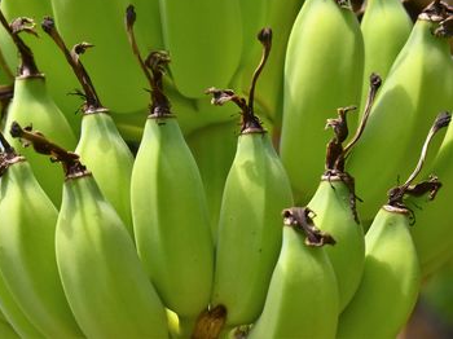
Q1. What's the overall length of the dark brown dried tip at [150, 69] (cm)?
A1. 5 centimeters

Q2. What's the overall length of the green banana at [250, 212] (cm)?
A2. 13 centimeters

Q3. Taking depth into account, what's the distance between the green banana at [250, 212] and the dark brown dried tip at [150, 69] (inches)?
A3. 3 inches

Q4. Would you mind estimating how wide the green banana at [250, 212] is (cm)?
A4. 3 centimeters

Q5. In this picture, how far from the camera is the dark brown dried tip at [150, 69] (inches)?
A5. 27 inches

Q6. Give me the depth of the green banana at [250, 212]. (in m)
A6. 0.69 meters

